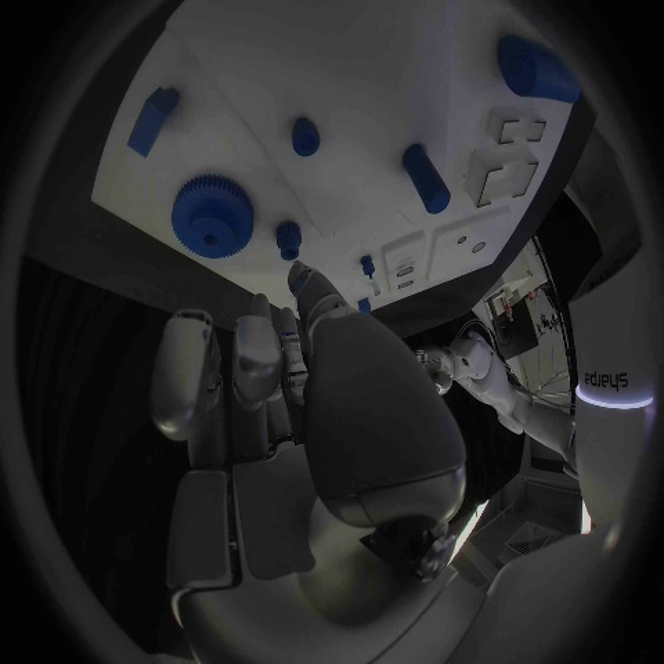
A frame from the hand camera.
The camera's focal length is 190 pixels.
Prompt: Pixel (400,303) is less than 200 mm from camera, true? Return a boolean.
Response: false

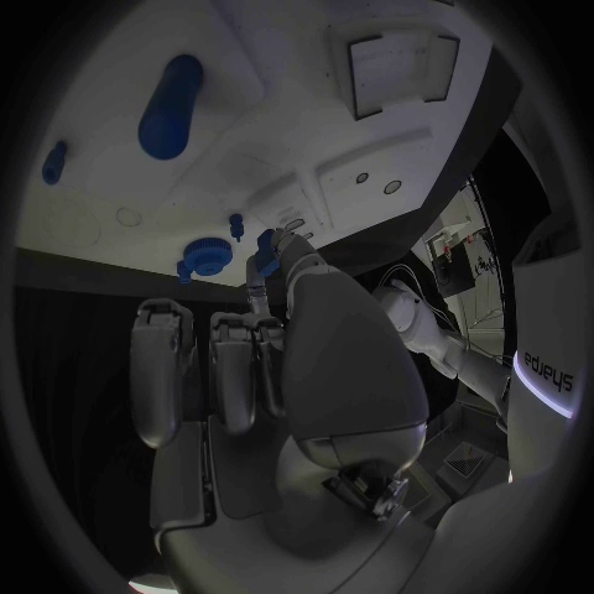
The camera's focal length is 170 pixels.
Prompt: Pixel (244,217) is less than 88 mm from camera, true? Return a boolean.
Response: false

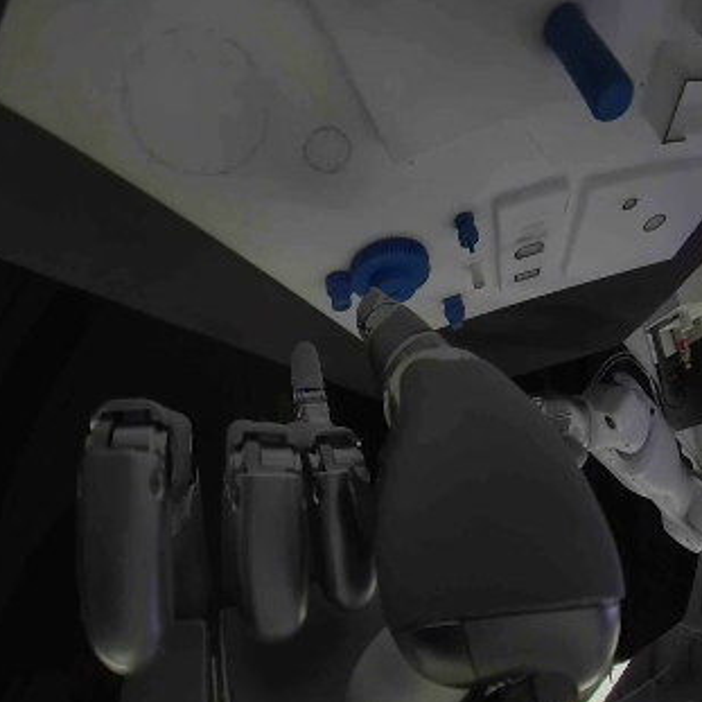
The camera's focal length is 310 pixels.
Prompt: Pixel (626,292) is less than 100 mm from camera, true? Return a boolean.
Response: false

